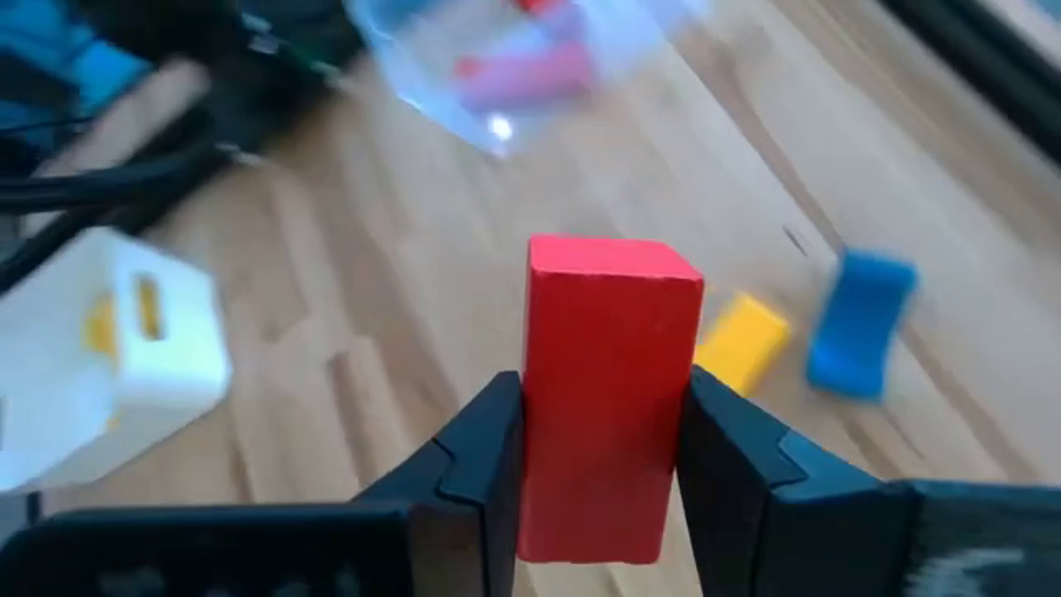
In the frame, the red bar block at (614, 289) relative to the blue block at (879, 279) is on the left.
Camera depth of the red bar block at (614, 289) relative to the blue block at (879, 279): closer.
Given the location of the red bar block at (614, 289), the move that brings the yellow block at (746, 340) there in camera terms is 8.9 cm to the left, 2.2 cm up and 17.5 cm back.
